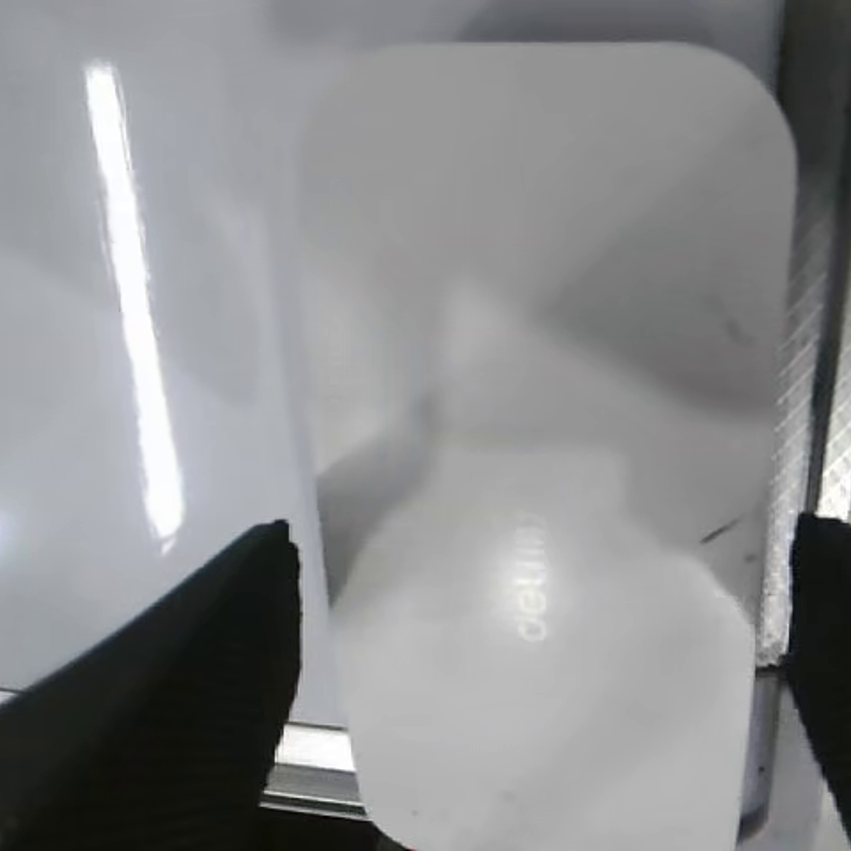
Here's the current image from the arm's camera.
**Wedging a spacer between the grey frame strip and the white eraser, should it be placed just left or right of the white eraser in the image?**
right

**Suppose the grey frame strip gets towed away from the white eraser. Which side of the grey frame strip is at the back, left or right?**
left

